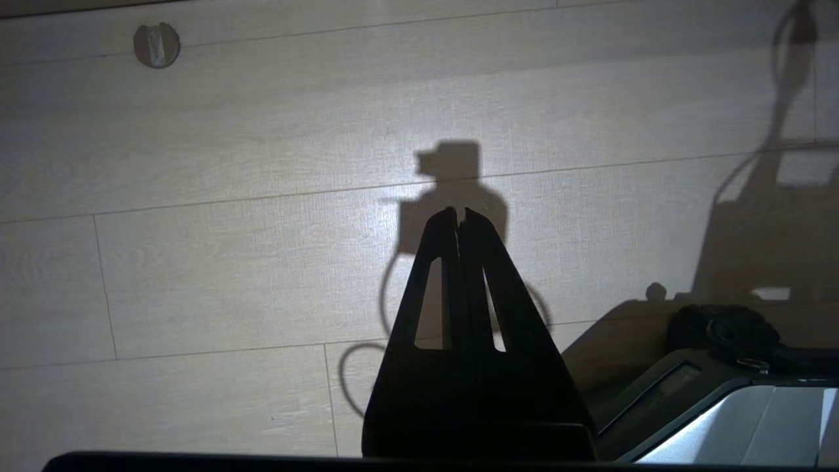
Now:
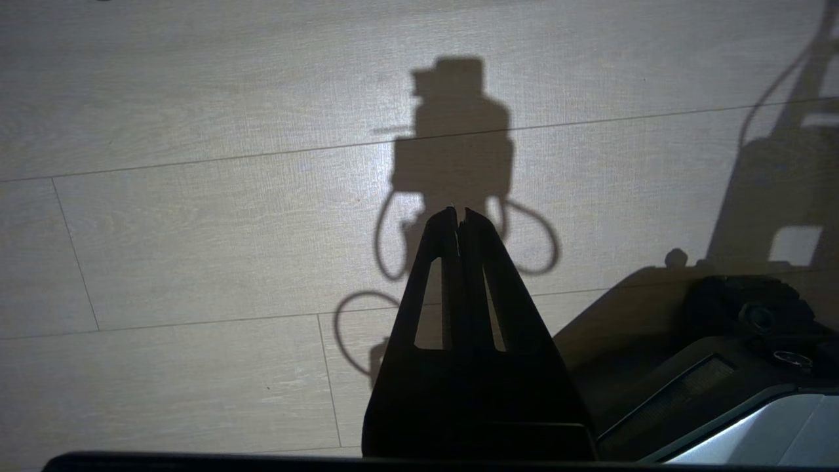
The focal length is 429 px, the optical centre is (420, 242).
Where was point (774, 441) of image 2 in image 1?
[738, 433]
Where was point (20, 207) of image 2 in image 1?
[61, 241]
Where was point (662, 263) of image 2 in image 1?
[643, 297]
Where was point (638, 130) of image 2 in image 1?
[612, 176]
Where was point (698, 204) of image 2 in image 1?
[671, 242]
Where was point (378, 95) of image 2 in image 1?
[385, 145]
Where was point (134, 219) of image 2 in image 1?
[161, 253]
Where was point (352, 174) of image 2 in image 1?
[360, 213]
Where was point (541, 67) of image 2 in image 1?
[525, 123]
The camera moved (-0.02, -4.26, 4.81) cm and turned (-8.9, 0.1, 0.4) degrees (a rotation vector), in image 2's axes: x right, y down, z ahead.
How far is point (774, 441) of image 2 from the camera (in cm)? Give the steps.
Same point in image 1: (738, 433)
Lens distortion: small
With the camera's turn undone = (738, 433) rotated by (8.9, -0.1, -0.4) degrees = (721, 356)
Disparity in y = 356 − 441 = -85 px
Pixels from centre = 356 − 242 = 114 px
Depth = (focal length × move down − pixels from centre × move ahead) ÷ disparity = (429 × (-4.26) − 114 × 4.81) ÷ (-85) = (-1827.54 − 548.34) ÷ (-85) = -2375.88 ÷ (-85) = 28.0 cm
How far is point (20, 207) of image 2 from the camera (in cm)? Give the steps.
Same point in image 1: (61, 241)
Lens distortion: small
With the camera's turn undone = (61, 241) rotated by (8.9, -0.1, -0.4) degrees = (55, 176)
Disparity in x = 55 − 20 = 35 px
Pixels from centre = 55 − 420 = -365 px
Depth = (focal length × move right − pixels from centre × move ahead) ÷ disparity = (429 × (-0.02) − (-365) × 4.81) ÷ 35 = (-8.58 − (-1755.65)) ÷ 35 = 1747.07 ÷ 35 = 49.9 cm
